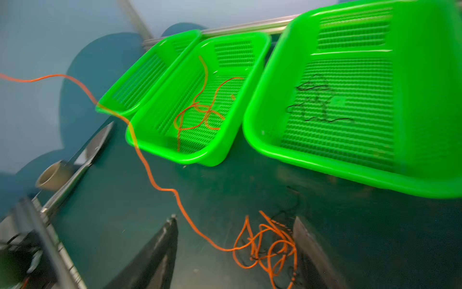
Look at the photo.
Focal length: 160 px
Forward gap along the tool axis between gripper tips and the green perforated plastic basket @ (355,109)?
About 0.245 metres.
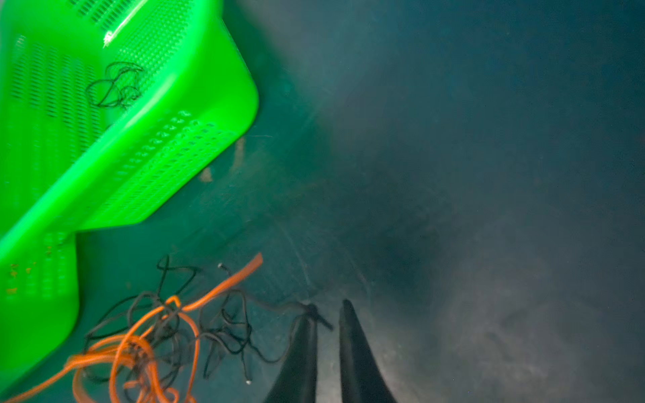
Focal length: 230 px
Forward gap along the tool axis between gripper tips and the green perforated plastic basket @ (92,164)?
About 0.068 metres.
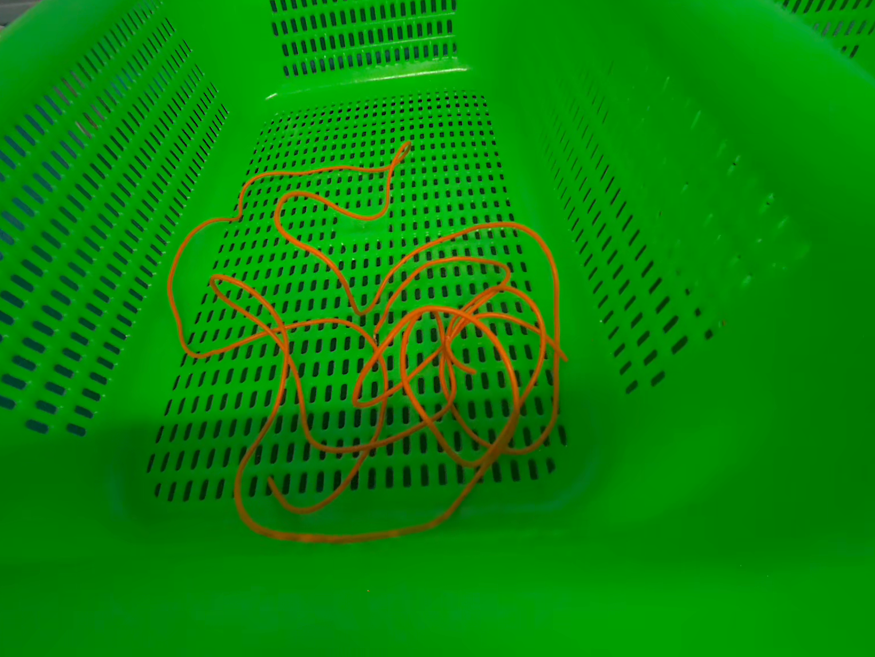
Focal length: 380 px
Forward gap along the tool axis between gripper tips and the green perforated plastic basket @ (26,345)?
About 0.061 metres.
